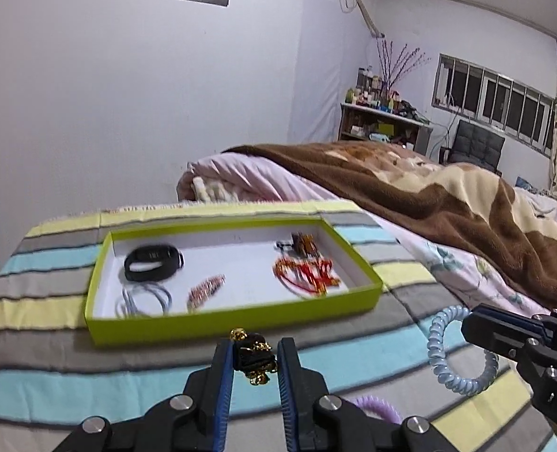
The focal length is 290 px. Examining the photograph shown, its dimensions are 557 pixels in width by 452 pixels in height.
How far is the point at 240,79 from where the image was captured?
1.484 metres

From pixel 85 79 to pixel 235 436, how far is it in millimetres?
1284

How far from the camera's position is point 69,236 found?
34.0 centimetres

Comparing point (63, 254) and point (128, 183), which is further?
point (128, 183)

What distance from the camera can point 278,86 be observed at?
1714 mm

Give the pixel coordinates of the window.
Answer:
(494, 98)

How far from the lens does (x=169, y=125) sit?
1.280 metres

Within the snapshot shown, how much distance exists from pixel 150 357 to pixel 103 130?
1.179m

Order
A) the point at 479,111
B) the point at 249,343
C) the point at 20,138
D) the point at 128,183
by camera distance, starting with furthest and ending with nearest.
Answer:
1. the point at 479,111
2. the point at 128,183
3. the point at 20,138
4. the point at 249,343

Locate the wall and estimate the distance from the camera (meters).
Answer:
(69, 88), 0.841 meters

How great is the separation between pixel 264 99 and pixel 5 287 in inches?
66.71

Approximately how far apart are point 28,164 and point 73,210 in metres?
0.309

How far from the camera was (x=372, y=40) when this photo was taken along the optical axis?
7.545 ft

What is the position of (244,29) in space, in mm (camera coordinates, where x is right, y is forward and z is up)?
(-158, 1343, 1105)

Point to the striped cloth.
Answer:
(69, 372)

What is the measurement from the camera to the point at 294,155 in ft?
2.590

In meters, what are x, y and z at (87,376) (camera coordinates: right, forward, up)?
(-0.148, 0.166, -0.112)

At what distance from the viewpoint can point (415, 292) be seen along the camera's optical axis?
0.316m

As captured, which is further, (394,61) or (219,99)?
(394,61)

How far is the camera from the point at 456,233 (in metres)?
0.604
